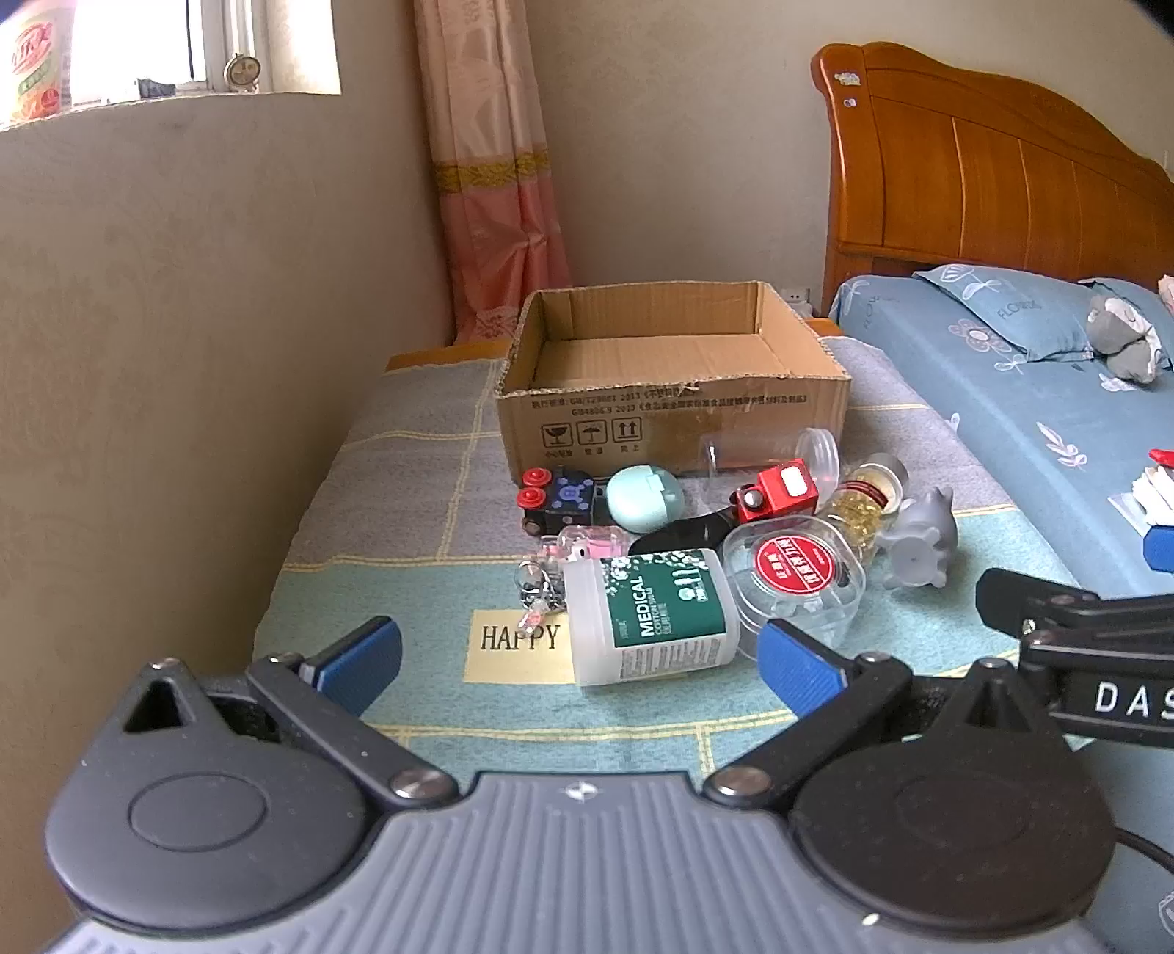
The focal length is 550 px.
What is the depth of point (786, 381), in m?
0.347
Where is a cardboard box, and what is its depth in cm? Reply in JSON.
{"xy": [609, 395], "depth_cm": 35.5}
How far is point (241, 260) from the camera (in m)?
0.388
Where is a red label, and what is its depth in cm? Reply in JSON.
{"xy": [792, 564], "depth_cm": 27.1}
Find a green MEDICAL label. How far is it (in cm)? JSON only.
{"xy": [662, 597], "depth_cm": 26.1}
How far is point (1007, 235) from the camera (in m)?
1.000
